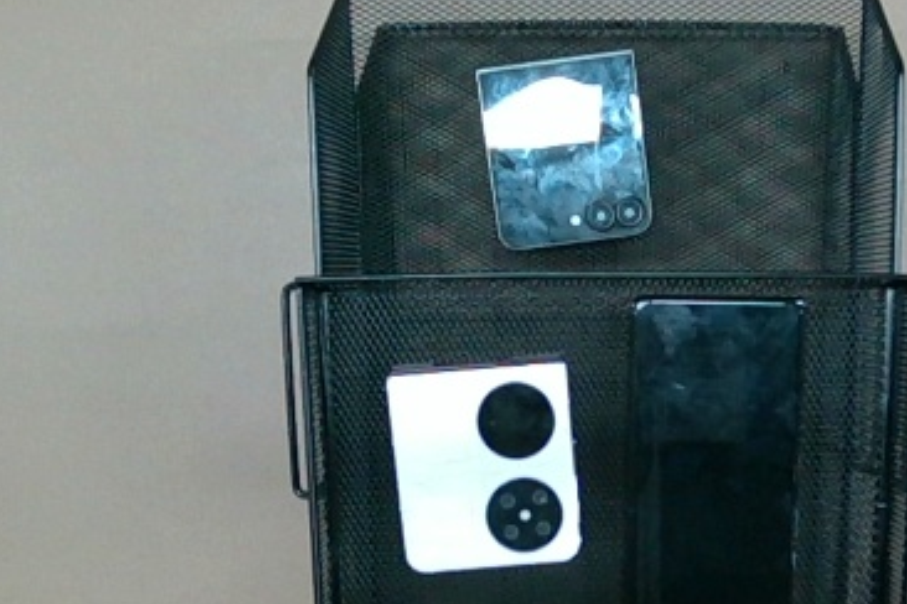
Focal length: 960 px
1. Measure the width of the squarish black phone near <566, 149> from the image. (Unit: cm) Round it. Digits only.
7
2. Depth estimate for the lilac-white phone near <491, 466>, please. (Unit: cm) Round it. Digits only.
40
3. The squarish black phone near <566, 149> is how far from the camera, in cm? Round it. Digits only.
44
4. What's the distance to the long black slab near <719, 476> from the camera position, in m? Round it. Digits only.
0.41
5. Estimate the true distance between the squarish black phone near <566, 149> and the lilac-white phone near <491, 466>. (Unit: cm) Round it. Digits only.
15
